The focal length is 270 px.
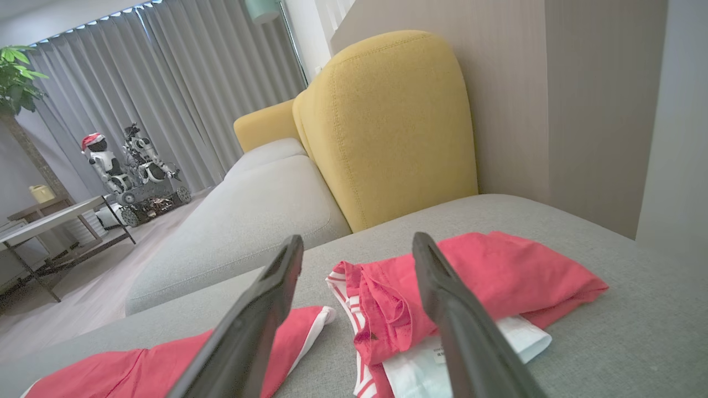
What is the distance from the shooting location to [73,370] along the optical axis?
0.279 m

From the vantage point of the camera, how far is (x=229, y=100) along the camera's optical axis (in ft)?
10.979

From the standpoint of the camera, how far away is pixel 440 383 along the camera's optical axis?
20.1cm

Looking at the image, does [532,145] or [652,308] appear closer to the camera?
[652,308]

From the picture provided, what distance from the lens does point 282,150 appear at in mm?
1983

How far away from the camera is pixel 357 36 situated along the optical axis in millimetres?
1138

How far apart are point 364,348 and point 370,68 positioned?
0.469m

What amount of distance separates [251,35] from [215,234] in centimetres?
340.4

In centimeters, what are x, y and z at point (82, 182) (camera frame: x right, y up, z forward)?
(-326.3, 46.0, 314.6)

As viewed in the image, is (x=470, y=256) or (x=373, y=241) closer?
(x=470, y=256)

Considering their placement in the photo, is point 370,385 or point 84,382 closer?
point 370,385

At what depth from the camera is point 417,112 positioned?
1.729ft

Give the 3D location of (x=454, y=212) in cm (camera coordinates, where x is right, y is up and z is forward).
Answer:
(17.1, 1.5, 46.7)

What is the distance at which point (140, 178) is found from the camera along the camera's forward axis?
3.022 meters

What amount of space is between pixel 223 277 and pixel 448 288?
63.3 cm

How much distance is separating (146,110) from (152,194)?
41.94 inches

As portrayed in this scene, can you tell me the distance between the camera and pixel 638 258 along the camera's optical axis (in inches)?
10.63

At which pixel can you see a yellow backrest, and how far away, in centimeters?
(387, 127), 52.6 centimeters
